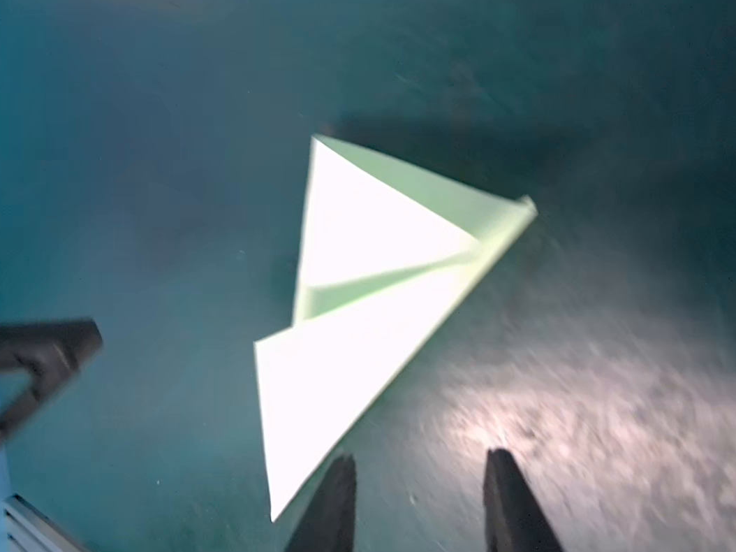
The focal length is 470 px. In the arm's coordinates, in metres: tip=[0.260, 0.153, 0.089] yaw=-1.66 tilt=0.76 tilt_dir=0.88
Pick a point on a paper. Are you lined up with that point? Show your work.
Paper: at (406, 236)
Spot straight below the gripper: (540, 367)
Error right in the image ≈ -0.048 m
Error up in the image ≈ 0.037 m
Image right, in the arm's axes = (cos(yaw), sin(yaw)) = (cos(-1.66), sin(-1.66)) = (-0.089, -0.996)
Image up, in the arm's axes = (-sin(yaw), cos(yaw)) = (0.996, -0.089)
Move = error right × image right + error up × image up = -0.048 × (-0.089, -0.996) + 0.037 × (0.996, -0.089) = (0.041, 0.045) m
Goal = tip + move = (0.260, 0.153) + (0.041, 0.045) = (0.301, 0.198) m
Length of the move = √(0.041² + 0.045²) = 0.061 m
Lined up (within 0.02 m)? 0.061 ≥ 0.02, so no
